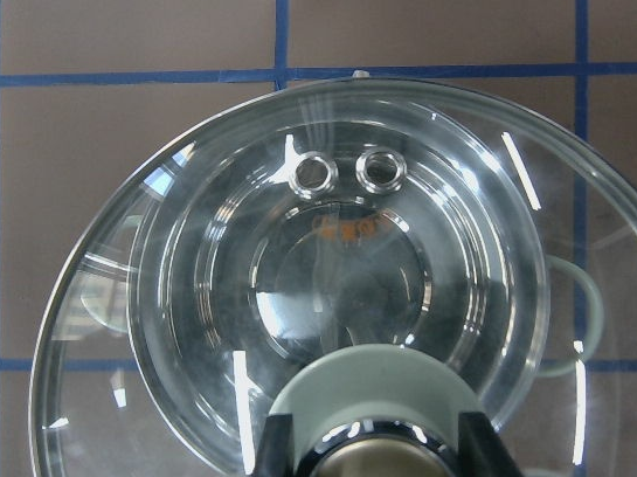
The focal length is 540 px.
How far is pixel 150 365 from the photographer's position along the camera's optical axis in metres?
0.25

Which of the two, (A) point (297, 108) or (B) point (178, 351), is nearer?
(A) point (297, 108)

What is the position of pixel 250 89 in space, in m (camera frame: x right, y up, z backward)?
(-0.055, 0.122, -0.444)

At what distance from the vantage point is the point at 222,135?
0.22m

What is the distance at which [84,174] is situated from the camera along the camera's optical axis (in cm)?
45.4

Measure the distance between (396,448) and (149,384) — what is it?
0.474 feet

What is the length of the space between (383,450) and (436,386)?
3.1 centimetres

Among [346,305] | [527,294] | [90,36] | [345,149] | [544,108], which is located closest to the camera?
[345,149]

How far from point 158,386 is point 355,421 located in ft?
0.44

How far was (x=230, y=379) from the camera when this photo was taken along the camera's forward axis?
27.5 centimetres

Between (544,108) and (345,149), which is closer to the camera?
(345,149)

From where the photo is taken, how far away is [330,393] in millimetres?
158

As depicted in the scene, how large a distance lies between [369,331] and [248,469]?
0.10 metres

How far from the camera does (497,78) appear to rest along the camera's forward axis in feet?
1.40

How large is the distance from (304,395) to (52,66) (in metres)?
0.41

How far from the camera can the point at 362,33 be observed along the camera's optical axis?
1.432ft

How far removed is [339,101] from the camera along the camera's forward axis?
220mm

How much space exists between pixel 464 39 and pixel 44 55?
346 millimetres

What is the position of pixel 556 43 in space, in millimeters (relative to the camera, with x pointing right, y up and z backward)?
(190, 155, -424)

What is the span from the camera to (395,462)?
0.14 metres

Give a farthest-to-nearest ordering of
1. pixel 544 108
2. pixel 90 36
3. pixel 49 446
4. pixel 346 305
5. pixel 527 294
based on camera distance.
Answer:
pixel 90 36 > pixel 544 108 > pixel 346 305 > pixel 527 294 > pixel 49 446

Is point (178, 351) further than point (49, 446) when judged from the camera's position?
Yes

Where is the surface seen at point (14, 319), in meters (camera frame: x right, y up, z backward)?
(-0.252, -0.067, -0.457)
